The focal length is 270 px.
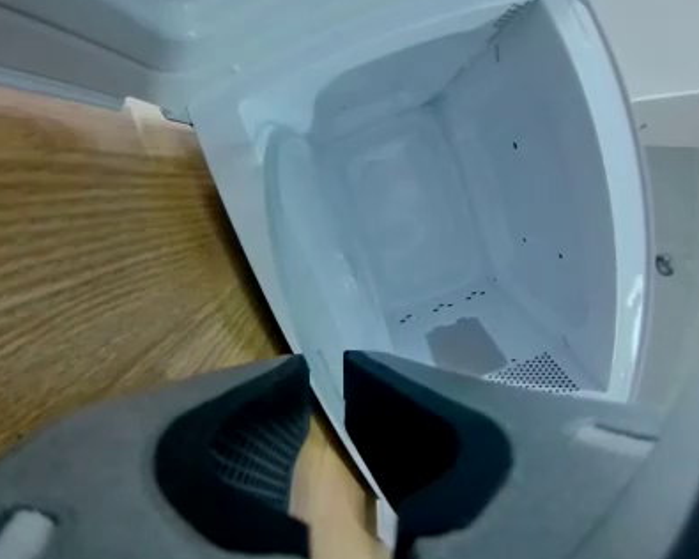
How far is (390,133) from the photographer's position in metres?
0.326

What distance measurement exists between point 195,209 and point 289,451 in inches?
4.97

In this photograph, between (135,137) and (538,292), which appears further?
(538,292)

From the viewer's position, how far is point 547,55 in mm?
99

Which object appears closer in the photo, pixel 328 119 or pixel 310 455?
pixel 310 455

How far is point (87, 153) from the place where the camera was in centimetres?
6.7

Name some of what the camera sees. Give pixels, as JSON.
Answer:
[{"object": "turntable plate", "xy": [282, 243]}]

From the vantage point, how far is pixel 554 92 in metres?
0.113

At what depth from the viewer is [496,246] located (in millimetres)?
339

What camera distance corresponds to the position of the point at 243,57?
80 millimetres

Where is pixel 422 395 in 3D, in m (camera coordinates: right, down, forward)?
(0.020, 0.033, 0.074)

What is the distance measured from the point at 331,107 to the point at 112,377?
27.2 cm

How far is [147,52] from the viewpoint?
0.173 feet

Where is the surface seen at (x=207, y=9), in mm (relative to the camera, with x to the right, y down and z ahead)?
(-45, -84, 51)

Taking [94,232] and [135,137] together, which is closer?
[94,232]

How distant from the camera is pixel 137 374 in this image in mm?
76

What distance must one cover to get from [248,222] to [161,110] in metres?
0.069
